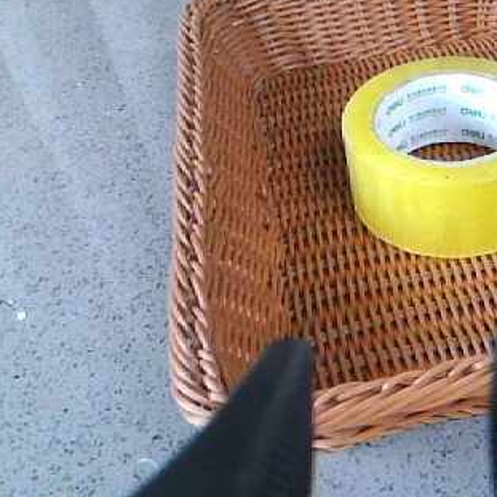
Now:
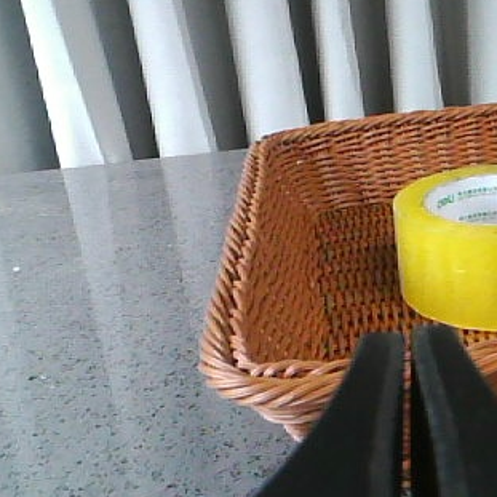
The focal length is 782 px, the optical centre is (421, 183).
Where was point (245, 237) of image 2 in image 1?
[194, 185]
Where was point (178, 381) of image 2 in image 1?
[144, 306]
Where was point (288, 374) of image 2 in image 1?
hidden
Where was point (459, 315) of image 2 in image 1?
[411, 242]
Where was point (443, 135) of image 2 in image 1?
out of view
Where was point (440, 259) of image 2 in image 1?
[391, 195]
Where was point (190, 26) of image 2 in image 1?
out of view
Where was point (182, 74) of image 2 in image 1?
out of view
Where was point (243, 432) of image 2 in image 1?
hidden
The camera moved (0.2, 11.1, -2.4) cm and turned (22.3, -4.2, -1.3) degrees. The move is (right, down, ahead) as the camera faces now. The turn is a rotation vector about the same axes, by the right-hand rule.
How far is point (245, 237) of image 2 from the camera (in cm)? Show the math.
Same point in image 1: (194, 185)
Lens distortion: small
Without the rotation = (194, 185) rotated by (-22.3, 4.2, 1.3) degrees = (237, 498)
Shift in y = 498 - 237 = 261 px
Pixels from centre = 498 - 183 = 315 px
Depth = (focal length * move down - pixels from centre * move ahead) / shift = (782 * 11.1 - 315 * (-2.4)) / 261 = (8680.2 - (-756)) / 261 = 9436.2 / 261 = 36.2 cm
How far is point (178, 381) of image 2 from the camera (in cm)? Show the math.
Same point in image 1: (144, 306)
Lens distortion: small
Without the rotation = (144, 306) rotated by (-22.3, 4.2, 1.3) degrees = (165, 642)
Shift in y = 642 - 381 = 261 px
Pixels from centre = 642 - 183 = 459 px
Depth = (focal length * move down - pixels from centre * move ahead) / shift = (782 * 11.1 - 459 * (-2.4)) / 261 = (8680.2 - (-1101.6)) / 261 = 9781.8 / 261 = 37.5 cm
